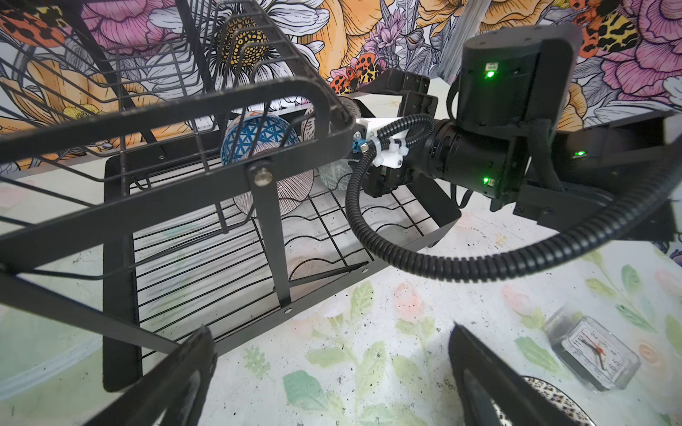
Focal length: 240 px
**Question:** Sideways bump of the small clock at (602, 361) with the gripper: trailing edge is left or right, camera view?
**Answer:** left

**Question:** If the dish rack at (200, 263) were pushed a little toward the left edge of the frame, would it get farther from the centre?
**Answer:** yes

